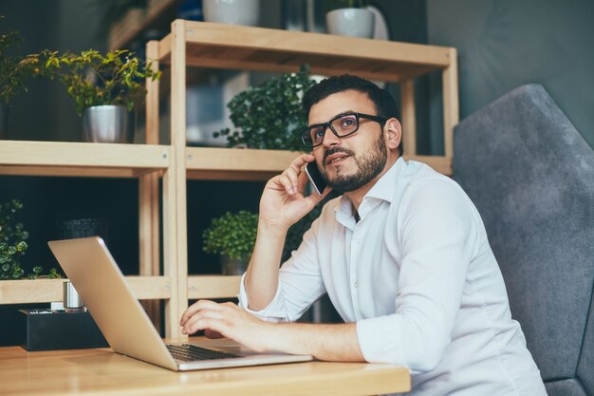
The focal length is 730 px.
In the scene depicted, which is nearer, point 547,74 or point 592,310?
point 592,310

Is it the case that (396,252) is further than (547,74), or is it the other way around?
(547,74)

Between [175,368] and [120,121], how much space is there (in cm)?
105

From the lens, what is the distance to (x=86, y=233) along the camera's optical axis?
79.7 inches

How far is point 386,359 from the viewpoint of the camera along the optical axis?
1323 millimetres

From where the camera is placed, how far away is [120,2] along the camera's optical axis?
112 inches

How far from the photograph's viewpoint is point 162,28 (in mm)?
3000

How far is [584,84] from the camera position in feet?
6.69

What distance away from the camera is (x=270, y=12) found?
3.19m

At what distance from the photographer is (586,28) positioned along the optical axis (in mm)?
2037

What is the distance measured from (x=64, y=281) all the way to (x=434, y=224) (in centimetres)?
102

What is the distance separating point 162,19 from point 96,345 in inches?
62.8

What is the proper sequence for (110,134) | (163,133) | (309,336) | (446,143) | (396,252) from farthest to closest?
(163,133)
(446,143)
(110,134)
(396,252)
(309,336)

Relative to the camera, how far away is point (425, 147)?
9.25 feet

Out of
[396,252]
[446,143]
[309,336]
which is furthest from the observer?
[446,143]

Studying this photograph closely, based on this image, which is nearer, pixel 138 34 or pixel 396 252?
pixel 396 252

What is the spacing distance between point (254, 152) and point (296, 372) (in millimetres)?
1113

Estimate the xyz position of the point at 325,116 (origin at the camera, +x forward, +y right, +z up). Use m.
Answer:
(1.88, 0.07, 0.21)

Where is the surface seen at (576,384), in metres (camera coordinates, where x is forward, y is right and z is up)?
(1.83, 0.70, -0.46)

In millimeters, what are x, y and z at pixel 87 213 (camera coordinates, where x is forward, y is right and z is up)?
(2426, -691, -50)

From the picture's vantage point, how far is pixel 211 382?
1141 mm

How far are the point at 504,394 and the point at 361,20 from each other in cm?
138

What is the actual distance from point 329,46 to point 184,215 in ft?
2.41
